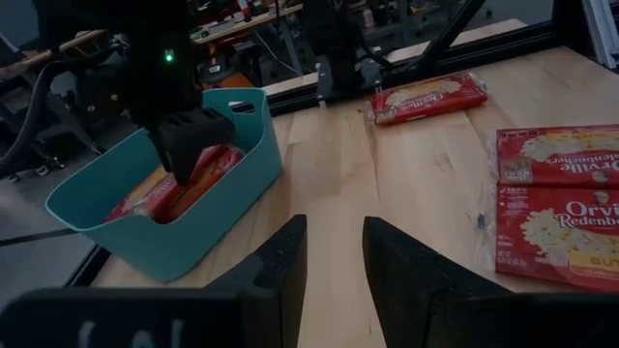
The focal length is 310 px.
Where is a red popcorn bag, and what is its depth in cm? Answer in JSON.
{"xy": [441, 96], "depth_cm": 47.7}
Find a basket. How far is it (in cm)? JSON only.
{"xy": [162, 249], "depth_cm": 33.4}
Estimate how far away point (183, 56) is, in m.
0.272
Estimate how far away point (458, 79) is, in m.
0.499
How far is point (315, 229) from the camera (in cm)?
36.5
